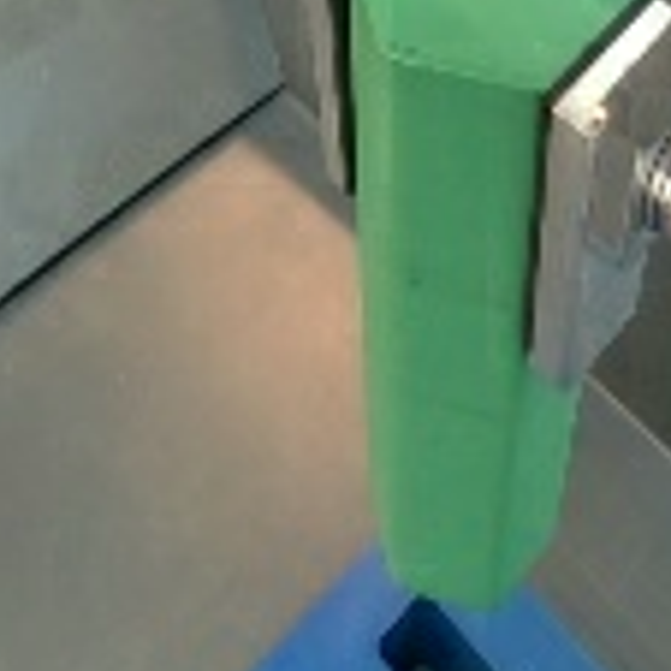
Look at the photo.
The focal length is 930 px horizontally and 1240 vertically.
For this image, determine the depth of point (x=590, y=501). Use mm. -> 452 mm.
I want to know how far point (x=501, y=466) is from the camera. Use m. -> 0.154 m.
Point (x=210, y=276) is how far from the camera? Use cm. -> 54.3 cm.
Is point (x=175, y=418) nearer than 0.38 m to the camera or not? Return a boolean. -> False
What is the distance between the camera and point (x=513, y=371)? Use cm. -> 14.1 cm.
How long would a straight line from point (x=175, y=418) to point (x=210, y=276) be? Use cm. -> 7.7 cm.
